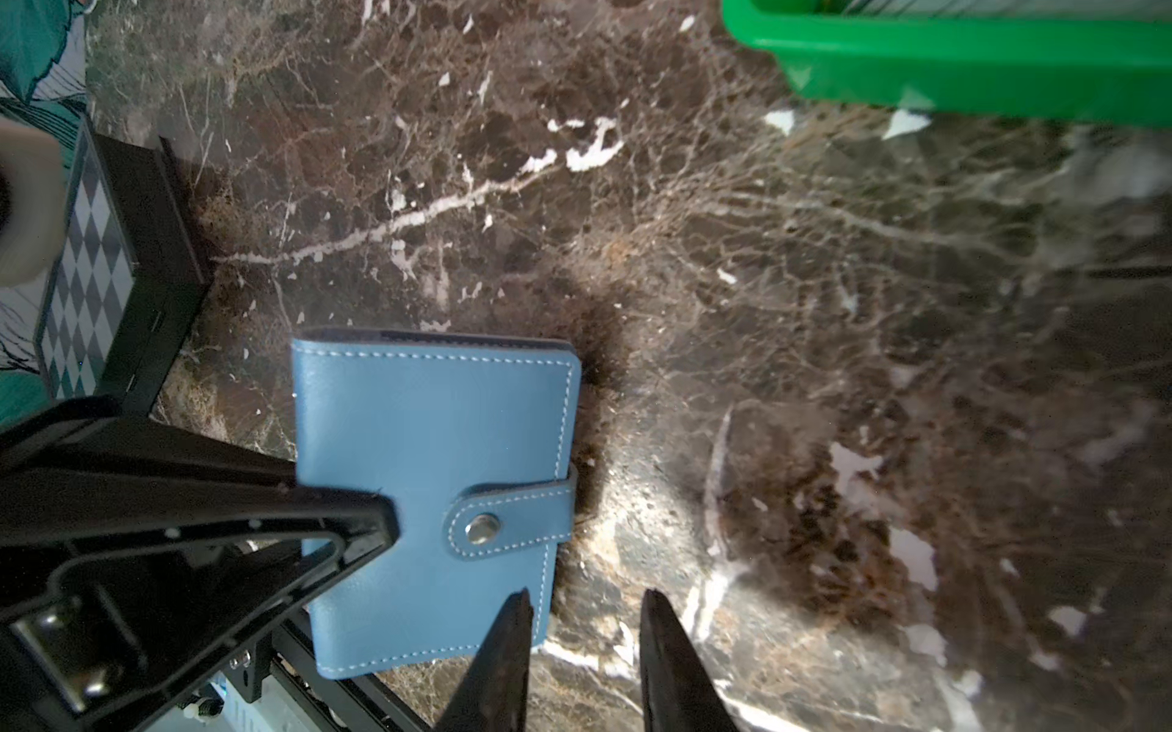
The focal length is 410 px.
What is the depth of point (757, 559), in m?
0.121
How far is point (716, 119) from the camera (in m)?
0.119
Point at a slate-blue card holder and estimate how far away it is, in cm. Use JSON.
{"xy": [431, 456], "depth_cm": 11.7}
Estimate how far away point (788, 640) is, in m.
0.118
